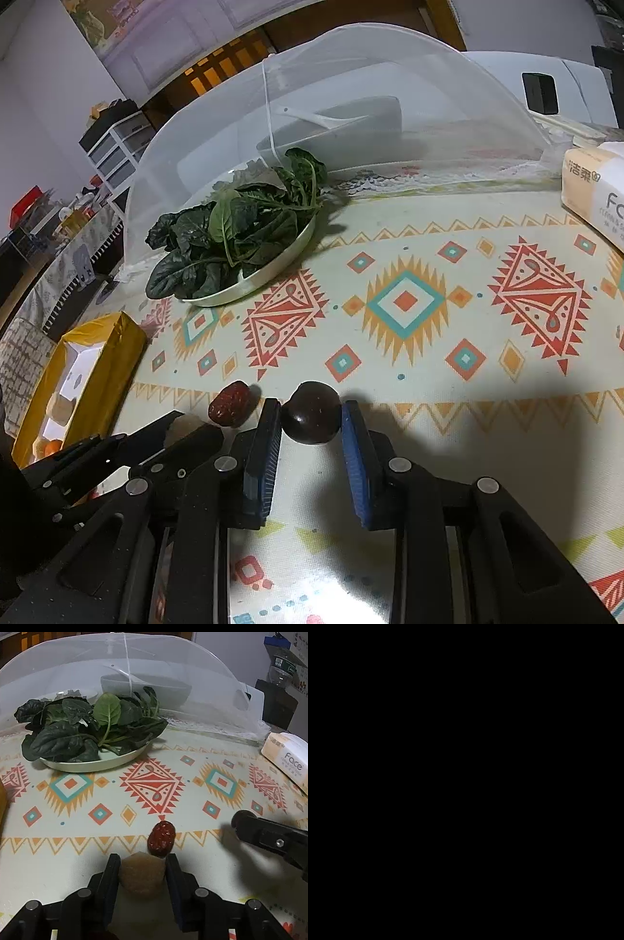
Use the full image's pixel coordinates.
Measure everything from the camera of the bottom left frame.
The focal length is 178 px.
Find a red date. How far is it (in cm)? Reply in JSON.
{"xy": [162, 839], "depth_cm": 13.3}
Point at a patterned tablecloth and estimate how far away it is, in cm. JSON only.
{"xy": [202, 801], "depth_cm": 18.5}
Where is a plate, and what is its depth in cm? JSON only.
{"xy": [99, 763], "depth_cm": 18.3}
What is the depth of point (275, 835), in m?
0.085
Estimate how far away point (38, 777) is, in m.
0.188
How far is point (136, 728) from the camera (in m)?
0.182
